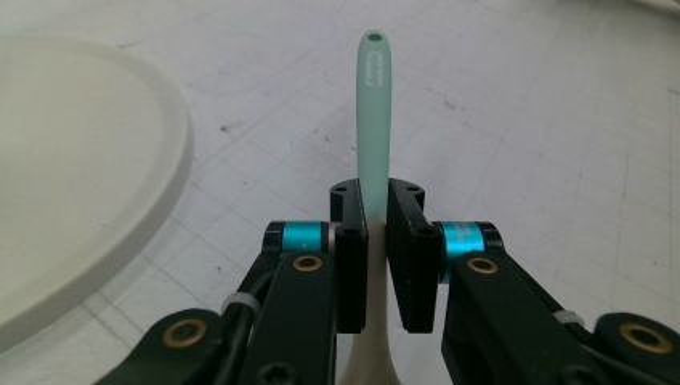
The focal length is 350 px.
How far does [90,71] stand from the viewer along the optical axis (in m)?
0.205

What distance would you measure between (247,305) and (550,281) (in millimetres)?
147

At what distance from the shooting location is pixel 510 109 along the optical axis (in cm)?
24.1

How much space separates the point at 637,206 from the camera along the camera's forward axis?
19.2cm

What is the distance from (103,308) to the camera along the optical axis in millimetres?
129

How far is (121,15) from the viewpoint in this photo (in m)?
0.273

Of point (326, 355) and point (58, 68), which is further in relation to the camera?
point (58, 68)

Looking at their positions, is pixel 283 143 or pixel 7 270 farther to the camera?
pixel 283 143

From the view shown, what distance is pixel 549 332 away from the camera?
0.052 meters

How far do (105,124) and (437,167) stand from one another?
17.8 cm

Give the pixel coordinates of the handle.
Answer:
(374, 121)

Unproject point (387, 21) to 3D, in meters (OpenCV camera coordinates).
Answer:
(0.042, -0.154, 0.312)

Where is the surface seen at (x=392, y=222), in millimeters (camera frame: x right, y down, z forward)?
(14, 8, 94)

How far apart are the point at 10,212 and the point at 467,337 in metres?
0.175

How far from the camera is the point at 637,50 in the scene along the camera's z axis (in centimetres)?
32.4

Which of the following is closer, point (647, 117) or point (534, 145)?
point (534, 145)

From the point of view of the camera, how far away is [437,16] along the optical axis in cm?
32.9

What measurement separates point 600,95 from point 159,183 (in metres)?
0.311
